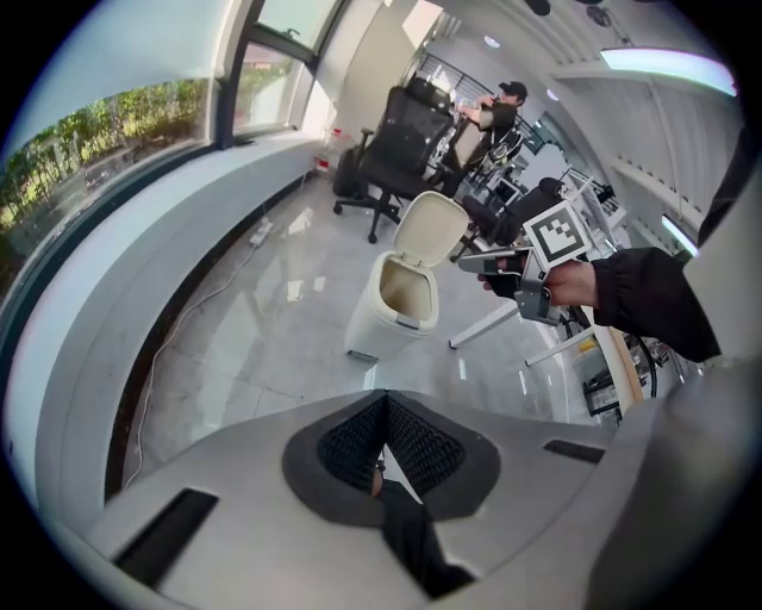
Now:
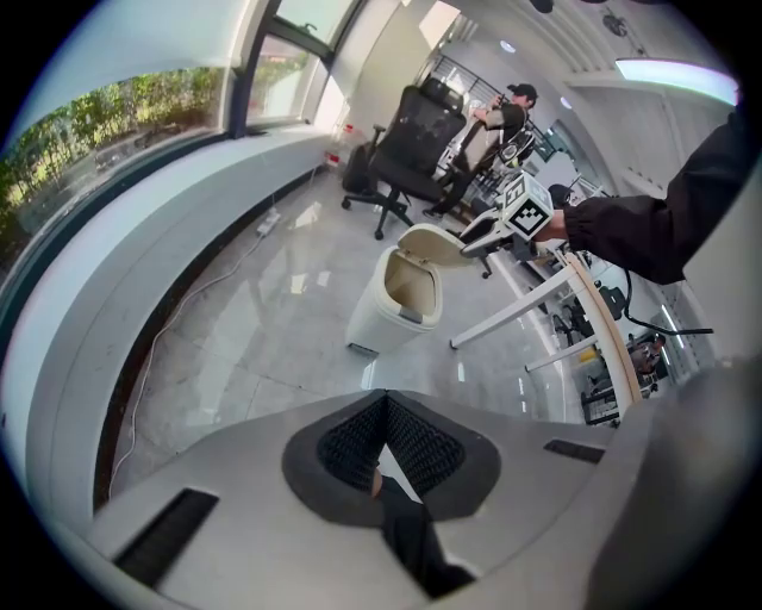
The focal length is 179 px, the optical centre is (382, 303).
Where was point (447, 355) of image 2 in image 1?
[446, 356]
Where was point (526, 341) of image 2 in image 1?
[525, 335]
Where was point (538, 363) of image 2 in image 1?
[538, 357]
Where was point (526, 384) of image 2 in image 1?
[527, 377]
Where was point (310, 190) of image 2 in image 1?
[300, 196]
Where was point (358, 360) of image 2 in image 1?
[359, 366]
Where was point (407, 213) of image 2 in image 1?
[400, 215]
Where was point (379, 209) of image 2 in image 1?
[371, 212]
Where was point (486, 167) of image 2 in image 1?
[476, 164]
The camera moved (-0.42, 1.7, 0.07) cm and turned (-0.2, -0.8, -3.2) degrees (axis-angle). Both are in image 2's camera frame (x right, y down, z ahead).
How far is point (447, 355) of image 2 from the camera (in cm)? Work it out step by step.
Same point in image 1: (446, 356)
Lens distortion: small
Corrected for the turn = (446, 356) rotated by (0.2, 0.8, 3.2) degrees = (446, 359)
Parallax in y = 359 - 355 = 4 px, too small to triangulate
Depth by eye ~ 95.5 cm
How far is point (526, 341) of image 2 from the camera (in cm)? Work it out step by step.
Same point in image 1: (525, 335)
Lens distortion: too large to triangulate
Depth by eye ~ 148.7 cm
